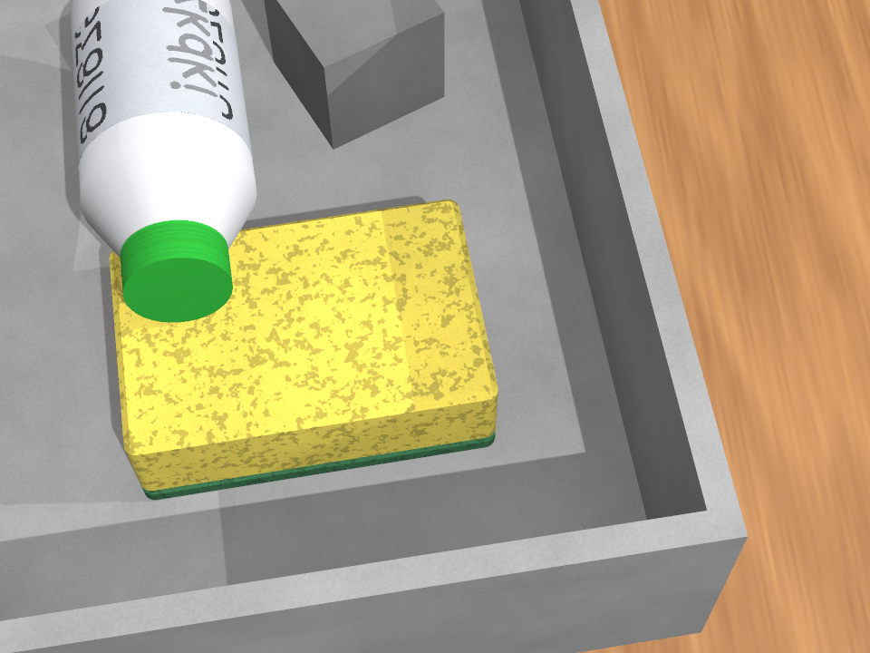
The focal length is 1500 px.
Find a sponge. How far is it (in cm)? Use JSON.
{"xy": [313, 356], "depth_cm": 42.3}
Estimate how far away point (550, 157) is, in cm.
49.8
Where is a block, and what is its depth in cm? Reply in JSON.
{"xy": [358, 60], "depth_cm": 46.9}
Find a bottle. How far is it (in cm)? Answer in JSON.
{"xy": [163, 147], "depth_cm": 41.0}
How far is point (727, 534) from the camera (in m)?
0.36
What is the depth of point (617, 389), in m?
0.45
